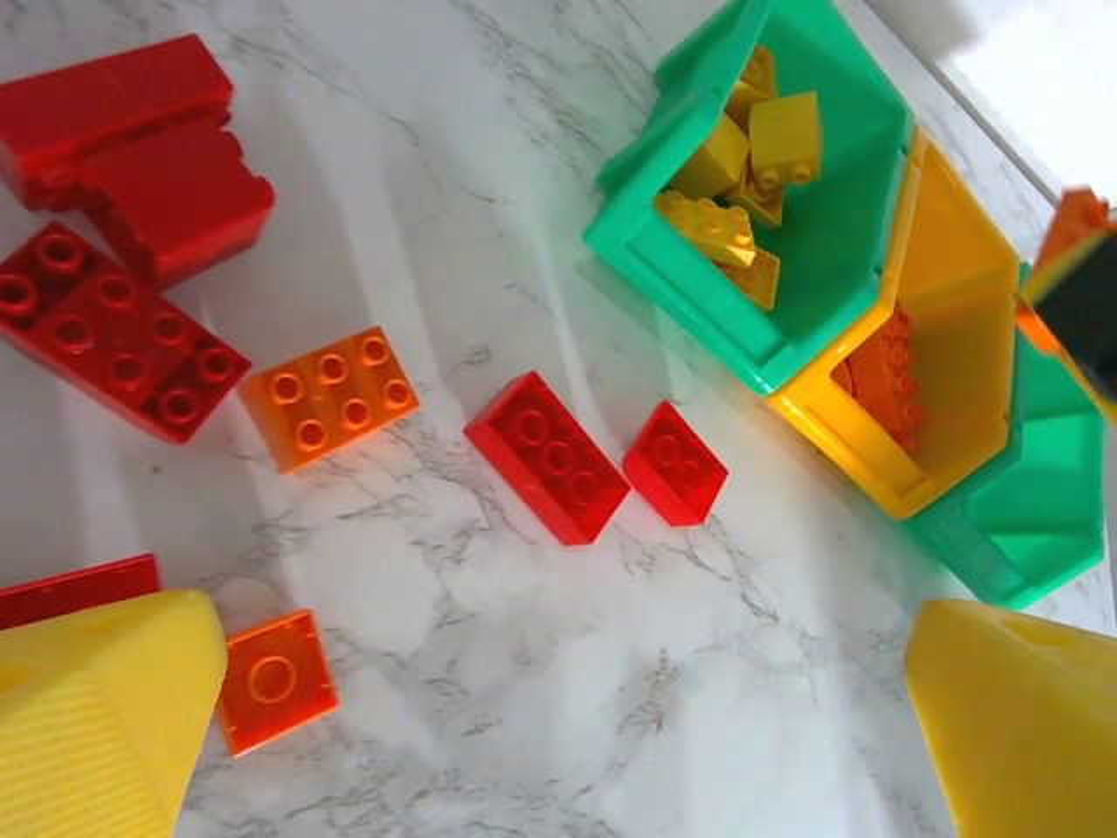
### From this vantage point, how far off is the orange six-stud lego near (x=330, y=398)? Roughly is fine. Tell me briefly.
The distance from the camera to the orange six-stud lego near (x=330, y=398) is 22 centimetres.

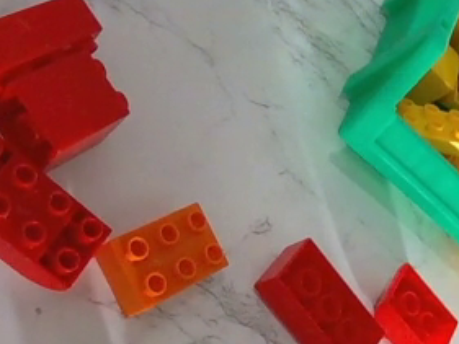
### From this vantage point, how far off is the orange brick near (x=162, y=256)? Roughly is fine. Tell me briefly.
The distance from the camera to the orange brick near (x=162, y=256) is 27 centimetres.

